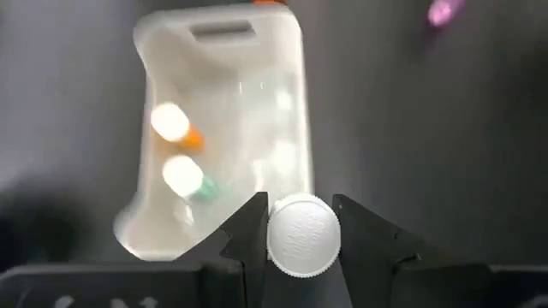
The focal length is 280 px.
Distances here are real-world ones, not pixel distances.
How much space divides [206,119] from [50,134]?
0.603 feet

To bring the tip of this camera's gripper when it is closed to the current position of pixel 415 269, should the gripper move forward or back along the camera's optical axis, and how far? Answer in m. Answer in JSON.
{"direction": "back", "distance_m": 0.055}

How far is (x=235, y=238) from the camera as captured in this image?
6.8cm

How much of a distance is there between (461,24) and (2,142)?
531mm

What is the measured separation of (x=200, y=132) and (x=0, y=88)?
26.0 centimetres

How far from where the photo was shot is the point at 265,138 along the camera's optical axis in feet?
0.939

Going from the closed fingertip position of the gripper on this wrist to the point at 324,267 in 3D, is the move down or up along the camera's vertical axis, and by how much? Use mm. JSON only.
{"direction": "down", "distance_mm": 20}

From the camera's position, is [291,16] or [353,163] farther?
[353,163]

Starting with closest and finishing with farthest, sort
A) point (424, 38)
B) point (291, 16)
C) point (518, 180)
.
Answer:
point (291, 16) < point (518, 180) < point (424, 38)

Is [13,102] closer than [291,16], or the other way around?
[291,16]

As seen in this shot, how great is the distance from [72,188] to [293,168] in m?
0.237

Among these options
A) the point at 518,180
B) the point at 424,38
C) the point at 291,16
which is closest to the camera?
the point at 291,16

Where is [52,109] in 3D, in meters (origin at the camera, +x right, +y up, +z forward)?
(-0.260, 0.054, 0.318)

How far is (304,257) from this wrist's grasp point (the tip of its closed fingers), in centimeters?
2.0

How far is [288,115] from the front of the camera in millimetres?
289

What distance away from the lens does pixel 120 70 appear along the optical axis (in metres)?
0.322

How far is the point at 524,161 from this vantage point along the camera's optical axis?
10.36 inches

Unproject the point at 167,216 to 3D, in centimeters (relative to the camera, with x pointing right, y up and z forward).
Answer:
(-10.2, -5.6, 25.8)

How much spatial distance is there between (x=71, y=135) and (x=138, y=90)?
0.295 feet

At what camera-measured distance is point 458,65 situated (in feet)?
0.948

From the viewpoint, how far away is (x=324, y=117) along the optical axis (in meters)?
0.289

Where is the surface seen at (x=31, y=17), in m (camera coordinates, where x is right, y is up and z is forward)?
(-0.312, 0.177, 0.350)

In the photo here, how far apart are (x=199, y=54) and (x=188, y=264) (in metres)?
0.274

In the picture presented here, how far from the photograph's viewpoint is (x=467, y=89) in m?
0.283

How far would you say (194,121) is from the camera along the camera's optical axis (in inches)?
11.67

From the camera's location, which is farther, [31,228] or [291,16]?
[31,228]

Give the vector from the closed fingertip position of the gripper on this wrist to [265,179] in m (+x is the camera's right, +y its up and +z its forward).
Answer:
(-0.021, -0.003, 0.168)
